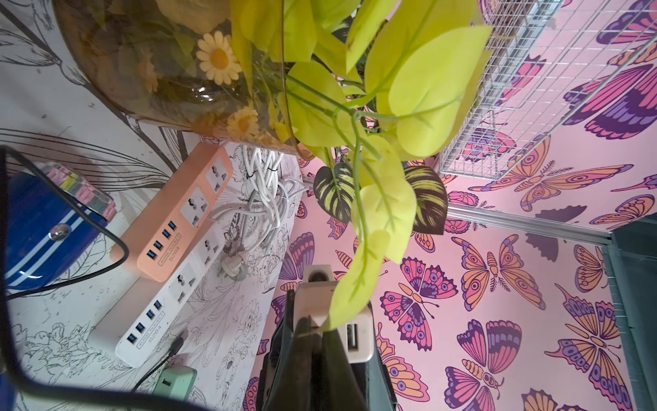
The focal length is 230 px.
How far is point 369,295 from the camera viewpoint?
0.282 feet

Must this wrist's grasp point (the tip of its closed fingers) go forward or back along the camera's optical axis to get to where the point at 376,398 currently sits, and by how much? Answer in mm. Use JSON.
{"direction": "forward", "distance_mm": 45}

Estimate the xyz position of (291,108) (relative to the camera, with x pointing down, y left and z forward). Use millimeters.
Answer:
(-57, 17, 153)

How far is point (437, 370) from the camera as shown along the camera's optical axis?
611mm

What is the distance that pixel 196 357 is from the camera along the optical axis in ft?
1.200

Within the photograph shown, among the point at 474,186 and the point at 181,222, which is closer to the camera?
the point at 181,222

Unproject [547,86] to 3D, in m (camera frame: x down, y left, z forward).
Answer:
(-0.188, -0.402, 0.401)

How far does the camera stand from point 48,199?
0.140 meters

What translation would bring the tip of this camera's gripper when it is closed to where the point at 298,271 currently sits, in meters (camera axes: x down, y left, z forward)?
(0.165, 0.065, 0.665)

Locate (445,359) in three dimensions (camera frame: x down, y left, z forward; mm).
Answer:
(398, -343, 619)

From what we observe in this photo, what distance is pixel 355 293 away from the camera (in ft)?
0.274

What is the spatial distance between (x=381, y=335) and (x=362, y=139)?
0.683 meters

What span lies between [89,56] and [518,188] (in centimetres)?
85.5

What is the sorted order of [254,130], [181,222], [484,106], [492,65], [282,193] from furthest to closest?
[282,193] → [484,106] → [492,65] → [181,222] → [254,130]

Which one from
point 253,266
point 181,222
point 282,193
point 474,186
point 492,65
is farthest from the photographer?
point 474,186

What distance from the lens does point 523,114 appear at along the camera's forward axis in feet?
1.492

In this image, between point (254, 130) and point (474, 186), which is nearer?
point (254, 130)

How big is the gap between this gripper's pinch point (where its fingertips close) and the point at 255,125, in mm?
131

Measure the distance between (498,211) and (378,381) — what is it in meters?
0.805

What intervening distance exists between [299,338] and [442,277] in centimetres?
75.7

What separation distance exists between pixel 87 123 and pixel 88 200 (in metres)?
0.063

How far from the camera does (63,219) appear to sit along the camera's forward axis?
0.484 feet

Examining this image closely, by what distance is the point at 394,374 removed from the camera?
0.618 meters

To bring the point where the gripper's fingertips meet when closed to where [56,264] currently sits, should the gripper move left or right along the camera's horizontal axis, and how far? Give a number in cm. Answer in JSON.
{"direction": "left", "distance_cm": 17.0}

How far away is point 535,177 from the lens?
0.585m

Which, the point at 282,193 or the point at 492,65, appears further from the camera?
the point at 282,193
